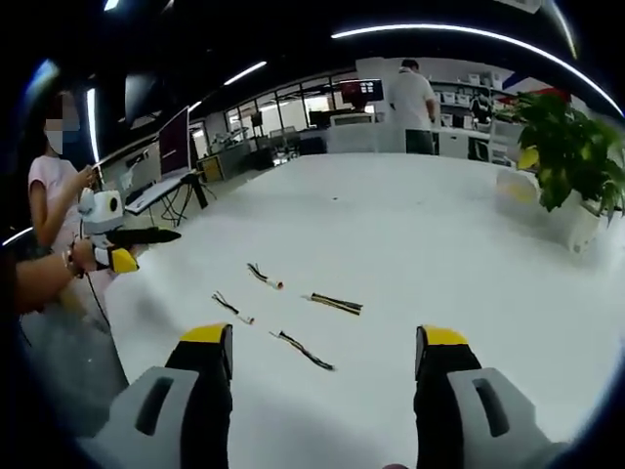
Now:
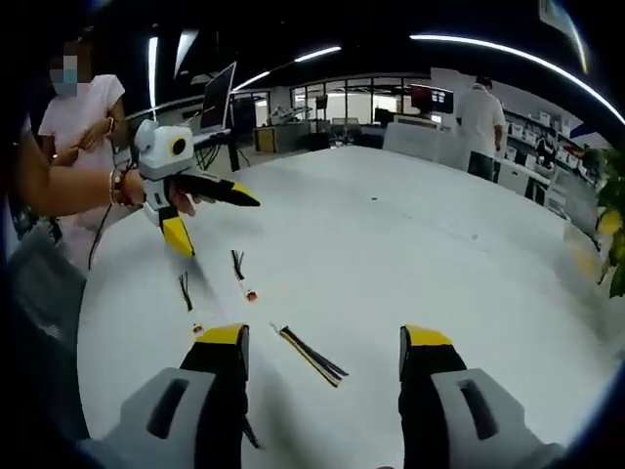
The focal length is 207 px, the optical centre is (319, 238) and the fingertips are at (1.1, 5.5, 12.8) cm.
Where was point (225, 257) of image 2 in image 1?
[244, 270]
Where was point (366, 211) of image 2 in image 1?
[331, 211]
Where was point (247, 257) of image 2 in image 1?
[260, 265]
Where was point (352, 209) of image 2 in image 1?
[320, 212]
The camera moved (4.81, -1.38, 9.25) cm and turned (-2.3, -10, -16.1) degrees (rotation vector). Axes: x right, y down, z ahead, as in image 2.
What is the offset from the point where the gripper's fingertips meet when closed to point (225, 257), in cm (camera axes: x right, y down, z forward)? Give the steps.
In image 1: (244, 270)
Lens distortion: small
With the camera's turn undone = (244, 270) rotated by (2.3, 10, 16.1) degrees = (278, 244)
Parallax in x = 278 − 225 = 53 px
Pixels from centre = 278 − 319 = -41 px
Depth = (focal length × move right − pixels from centre × move ahead) / parallax = (207 × 4.81 − (-41) × 9.25) / 53 = (995.67 − (-379.25)) / 53 = 1374.92 / 53 = 25.9 cm
Right of the camera ≈ -12.9 cm
Down from the camera ≈ 2.6 cm
Offset = (right, down, depth) − fingertips = (-12.9, 2.6, 25.9) − (1.1, 5.5, 12.8) = (-14.0, -2.9, 13.1) cm
If I closed now, would that point be between the fingertips? no
